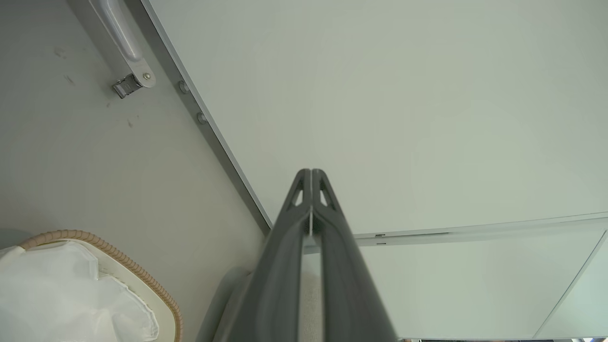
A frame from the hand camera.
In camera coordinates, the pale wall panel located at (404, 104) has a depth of 55.4 cm.
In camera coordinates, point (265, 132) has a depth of 66.1 cm.
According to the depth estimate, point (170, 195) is 58.2 cm from the camera.
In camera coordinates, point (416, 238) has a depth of 83.4 cm.
